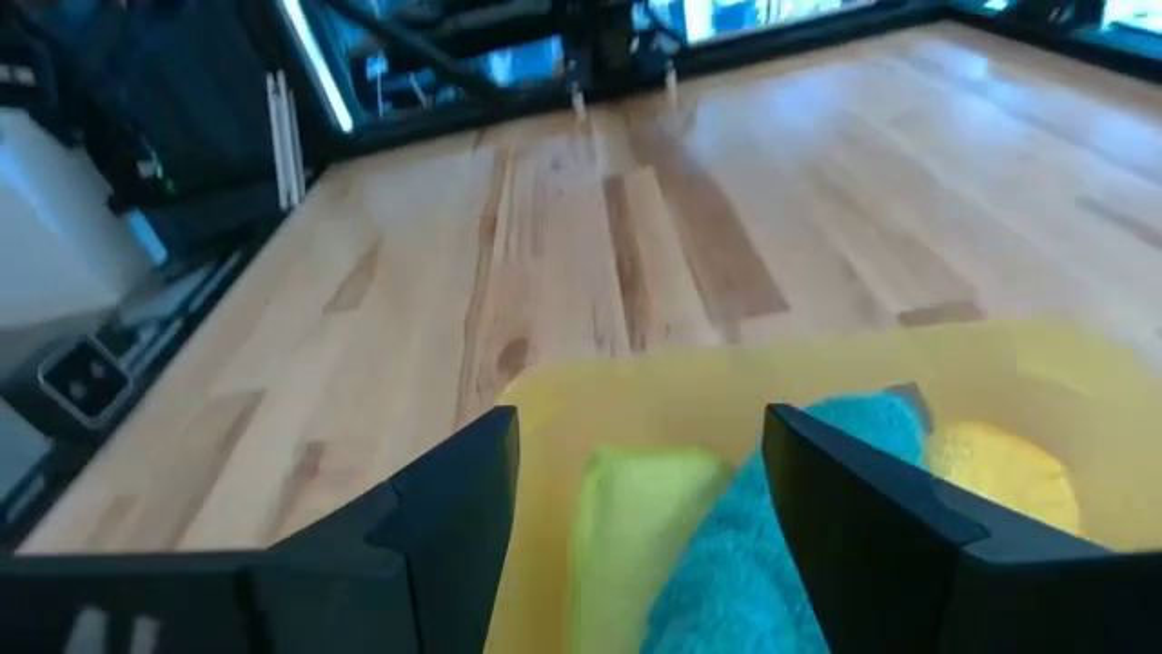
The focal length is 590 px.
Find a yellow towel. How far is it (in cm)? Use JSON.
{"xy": [999, 475], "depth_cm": 18.8}
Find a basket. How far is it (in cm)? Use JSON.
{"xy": [727, 360], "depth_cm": 23.1}
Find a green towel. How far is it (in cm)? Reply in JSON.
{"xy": [627, 529], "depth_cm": 18.9}
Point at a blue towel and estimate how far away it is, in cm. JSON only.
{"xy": [718, 573], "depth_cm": 15.7}
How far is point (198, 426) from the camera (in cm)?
34.5
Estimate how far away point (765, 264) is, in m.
0.354
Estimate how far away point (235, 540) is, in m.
0.267
